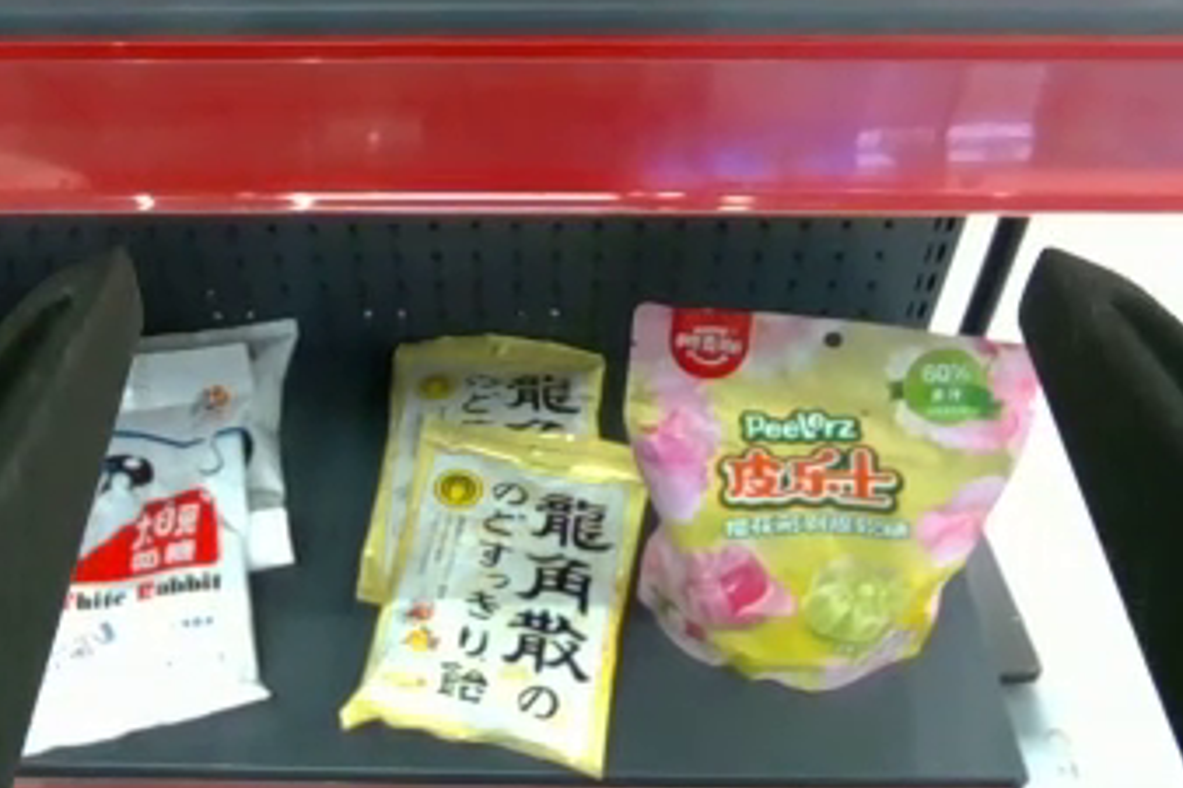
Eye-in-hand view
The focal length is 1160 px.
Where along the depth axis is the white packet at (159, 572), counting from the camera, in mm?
From the viewpoint of this photo, the white packet at (159, 572) is 612mm away.
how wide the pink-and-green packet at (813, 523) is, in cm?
The physical width of the pink-and-green packet at (813, 523) comes out to 15.6cm.
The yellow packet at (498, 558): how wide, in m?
The real-world width of the yellow packet at (498, 558) is close to 0.127m.
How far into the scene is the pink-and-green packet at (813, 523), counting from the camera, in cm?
The distance between the lens and the pink-and-green packet at (813, 523) is 54.5cm.
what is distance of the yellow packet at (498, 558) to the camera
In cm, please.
In this image, the depth of the yellow packet at (498, 558) is roughly 62.9cm.
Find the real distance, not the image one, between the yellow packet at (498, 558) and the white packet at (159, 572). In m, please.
The 3D distance between the yellow packet at (498, 558) and the white packet at (159, 572) comes to 0.181m.
